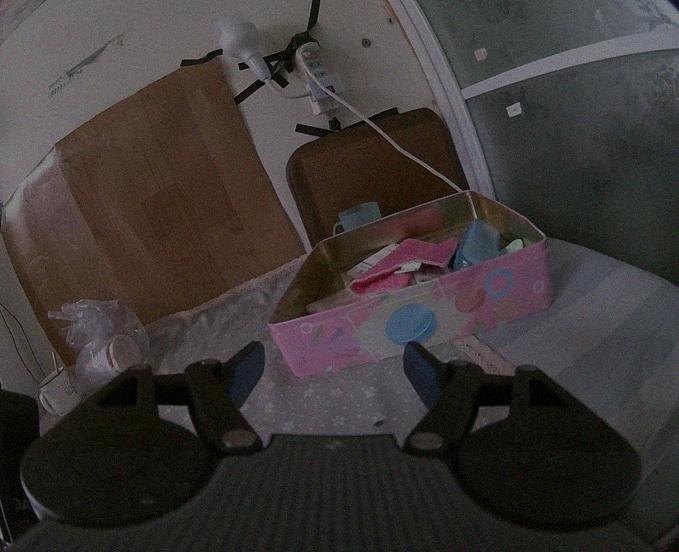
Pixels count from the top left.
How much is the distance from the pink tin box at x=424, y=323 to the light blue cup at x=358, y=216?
34.2 centimeters
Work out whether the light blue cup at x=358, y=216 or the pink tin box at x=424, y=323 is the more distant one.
the light blue cup
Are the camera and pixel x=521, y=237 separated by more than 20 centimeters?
yes
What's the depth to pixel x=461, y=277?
25.5 centimeters
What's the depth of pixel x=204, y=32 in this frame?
48.3 centimeters
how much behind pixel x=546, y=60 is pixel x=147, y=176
24.0 centimeters
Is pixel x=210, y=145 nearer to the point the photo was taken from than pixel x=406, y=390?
no
